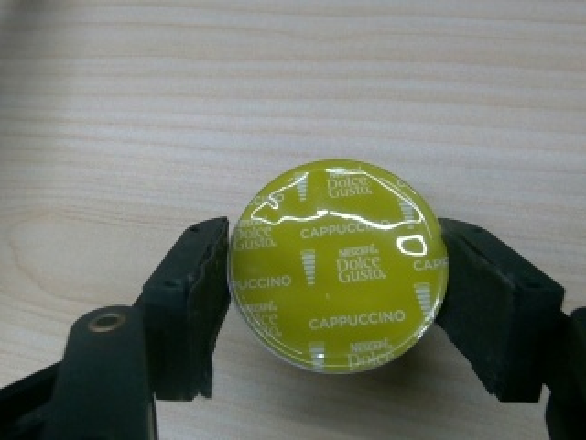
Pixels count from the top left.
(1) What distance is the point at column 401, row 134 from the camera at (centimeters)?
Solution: 14.5
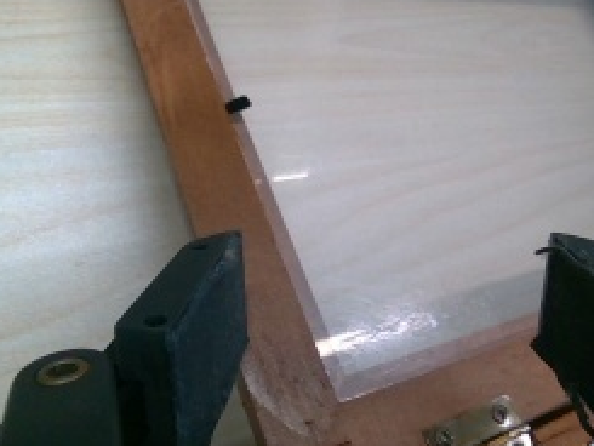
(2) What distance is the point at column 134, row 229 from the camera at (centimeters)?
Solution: 15.3
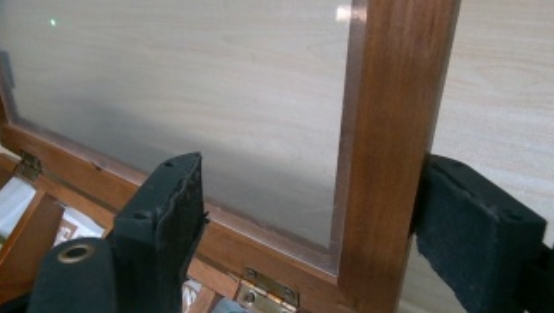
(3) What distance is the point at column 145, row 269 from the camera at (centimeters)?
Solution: 6.9
